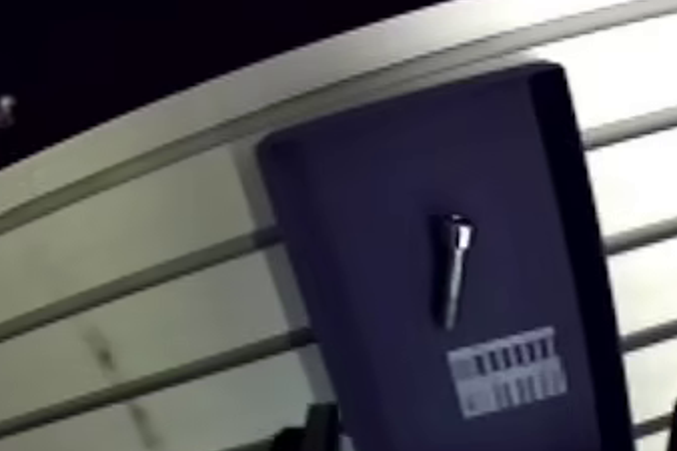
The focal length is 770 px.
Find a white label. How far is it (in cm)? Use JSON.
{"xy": [505, 377], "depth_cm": 35.4}
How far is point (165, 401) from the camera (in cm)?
37.0
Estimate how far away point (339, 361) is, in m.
0.34
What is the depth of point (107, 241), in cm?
33.7
